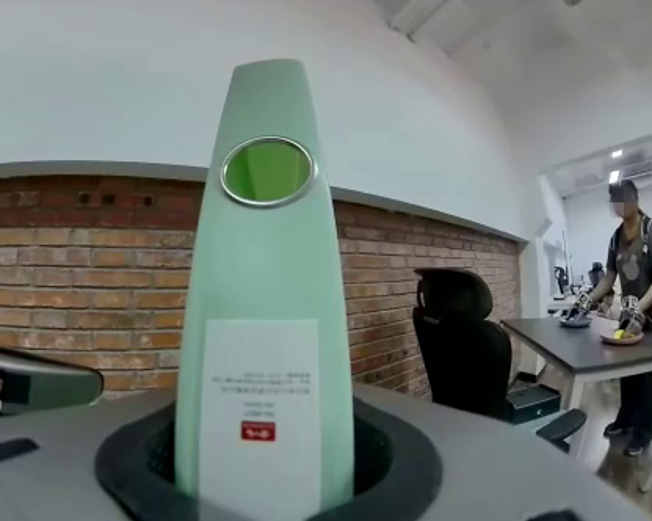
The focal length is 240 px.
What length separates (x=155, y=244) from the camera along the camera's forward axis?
555 mm

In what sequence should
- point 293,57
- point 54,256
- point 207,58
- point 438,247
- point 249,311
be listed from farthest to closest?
point 438,247, point 293,57, point 207,58, point 54,256, point 249,311

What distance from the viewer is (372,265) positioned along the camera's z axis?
3.276 ft

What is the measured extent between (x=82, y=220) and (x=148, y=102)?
15.10 inches

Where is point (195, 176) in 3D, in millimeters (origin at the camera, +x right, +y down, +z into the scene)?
(-355, -239, 568)

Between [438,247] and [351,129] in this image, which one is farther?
[438,247]

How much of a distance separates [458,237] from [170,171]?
5.141ft

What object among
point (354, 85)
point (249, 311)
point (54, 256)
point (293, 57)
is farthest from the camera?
point (354, 85)

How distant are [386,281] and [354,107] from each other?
0.73m

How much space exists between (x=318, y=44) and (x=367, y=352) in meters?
1.32

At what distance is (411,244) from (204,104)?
104.2cm

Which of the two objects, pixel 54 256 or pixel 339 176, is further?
pixel 339 176

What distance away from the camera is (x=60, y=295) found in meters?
0.38

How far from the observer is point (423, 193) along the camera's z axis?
103.9cm

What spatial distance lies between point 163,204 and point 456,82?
2.35 metres

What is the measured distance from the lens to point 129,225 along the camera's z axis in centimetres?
51.5

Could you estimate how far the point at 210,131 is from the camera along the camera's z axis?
1.791 ft

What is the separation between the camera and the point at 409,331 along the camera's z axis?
1.10 m

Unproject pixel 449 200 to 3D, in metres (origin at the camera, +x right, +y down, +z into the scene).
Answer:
(0.632, -0.300, 1.170)

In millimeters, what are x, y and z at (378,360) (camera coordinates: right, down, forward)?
(231, 414, 969)

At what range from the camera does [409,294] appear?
1.12 metres

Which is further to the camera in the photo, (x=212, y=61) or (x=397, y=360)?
(x=397, y=360)

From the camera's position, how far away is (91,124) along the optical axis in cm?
36.2
